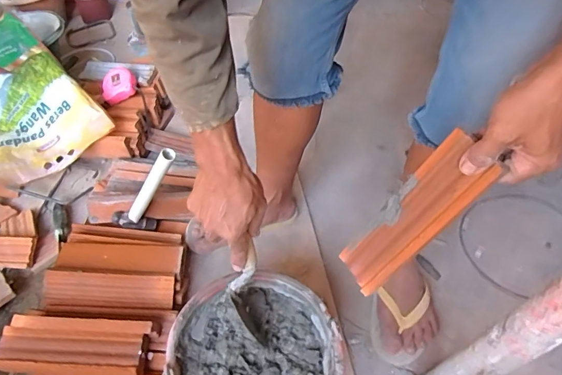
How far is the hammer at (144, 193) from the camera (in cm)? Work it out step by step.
Edge pixels: (175, 152), (120, 226)
Actual size across the view ≈ 17.3 cm
Size in pixels = √((175 - 120)² + (226 - 152)²) = 92 px
Focal length ≈ 410 px
Distance = focal length · actual size / size in pixels = 410 · 17.3 / 92 = 77.1 cm
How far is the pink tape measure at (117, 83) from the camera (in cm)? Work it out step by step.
Edge pixels: (118, 66), (118, 103)
Actual size across the view ≈ 9.7 cm
Size in pixels = 103 - 66 = 37 px
Distance = focal length · actual size / size in pixels = 410 · 9.7 / 37 = 107.5 cm
